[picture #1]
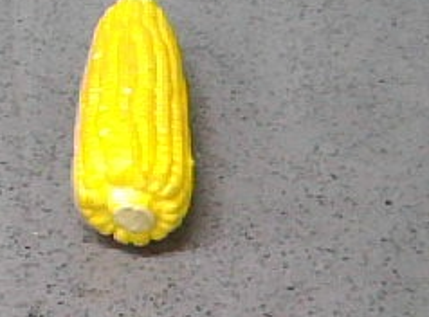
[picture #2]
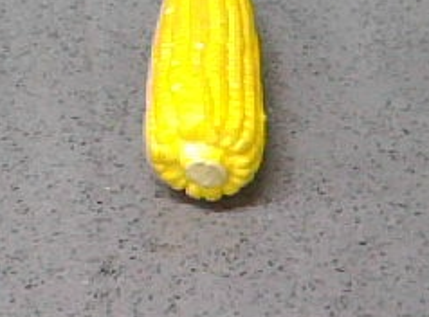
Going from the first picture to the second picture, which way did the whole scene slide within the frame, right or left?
right

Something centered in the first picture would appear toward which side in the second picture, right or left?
right

